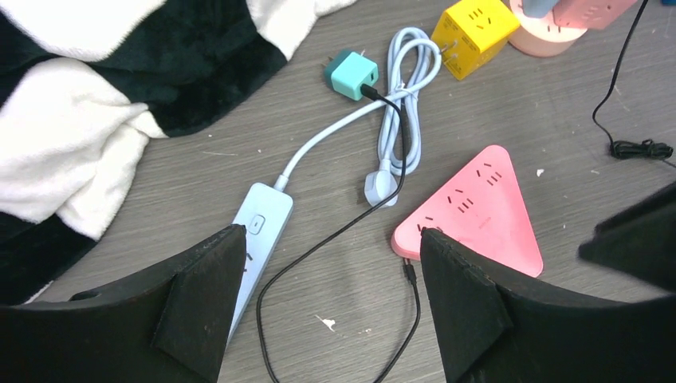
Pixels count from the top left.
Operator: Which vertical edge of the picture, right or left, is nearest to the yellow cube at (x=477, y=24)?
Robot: Right.
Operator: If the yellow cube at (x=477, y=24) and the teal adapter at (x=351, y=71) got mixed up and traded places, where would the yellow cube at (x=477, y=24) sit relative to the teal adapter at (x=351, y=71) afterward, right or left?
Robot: Left.
